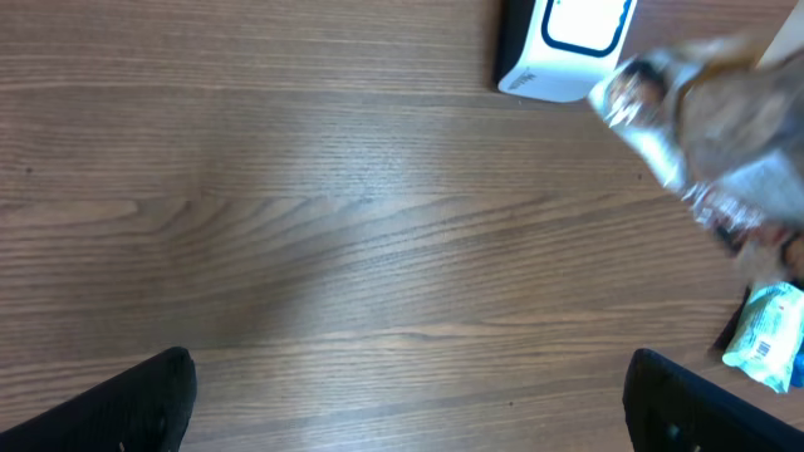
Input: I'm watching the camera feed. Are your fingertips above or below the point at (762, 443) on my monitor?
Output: above
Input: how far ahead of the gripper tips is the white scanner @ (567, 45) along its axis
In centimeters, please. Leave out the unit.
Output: 29.0
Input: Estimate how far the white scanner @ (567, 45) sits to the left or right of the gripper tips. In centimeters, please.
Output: 13.2 right
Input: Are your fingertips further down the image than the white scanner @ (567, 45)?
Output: yes
